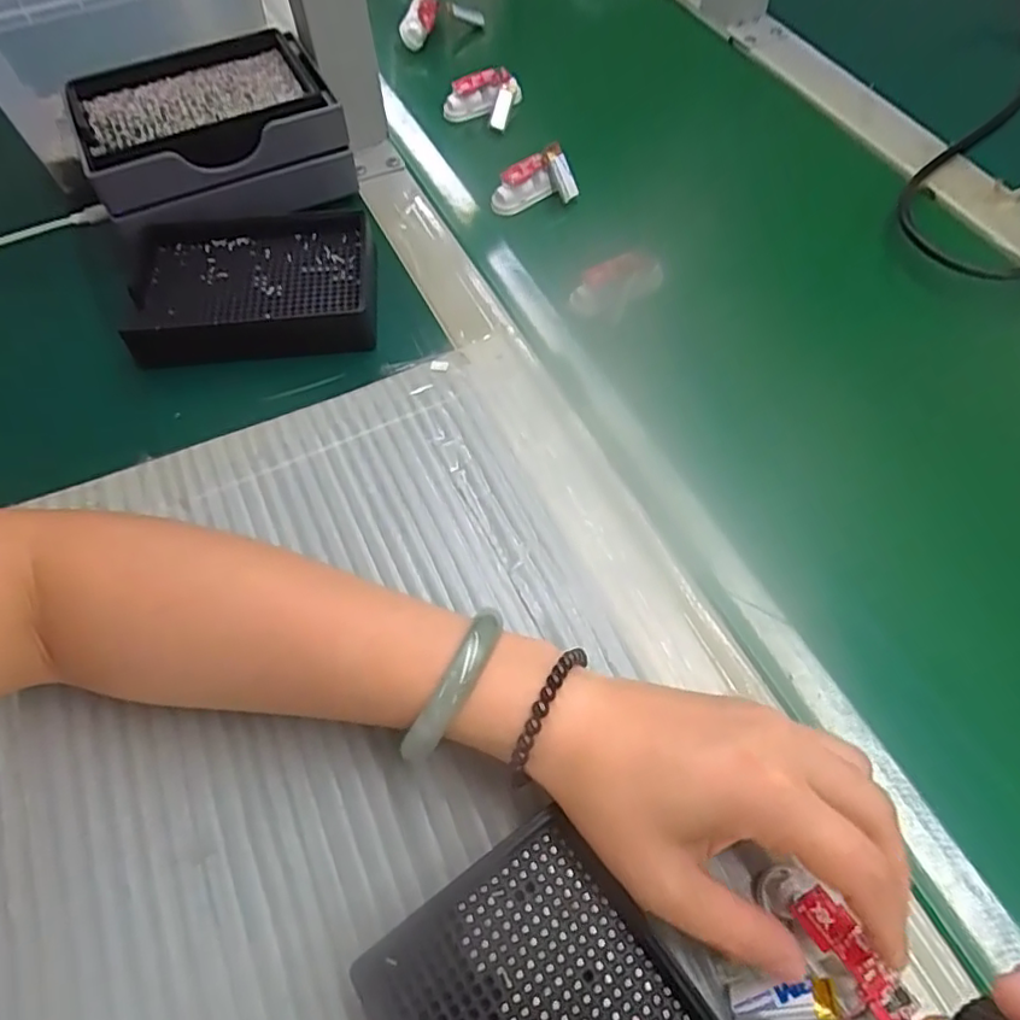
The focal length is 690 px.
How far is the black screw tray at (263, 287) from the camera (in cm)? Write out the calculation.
Edge pixels: (130, 295), (376, 276)
True size: about 14.9 cm
Size in pixels = sqrt((376 - 130)^2 + (295 - 276)^2) = 247 px
Depth = focal length * true size / size in pixels = 690 * 14.9 / 247 = 41.6 cm
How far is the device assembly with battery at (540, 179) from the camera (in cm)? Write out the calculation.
Edge pixels: (490, 206), (572, 171)
True size: about 6.0 cm
Size in pixels = sqrt((572 - 490)^2 + (206 - 171)^2) = 89 px
Depth = focal length * true size / size in pixels = 690 * 6.0 / 89 = 46.5 cm
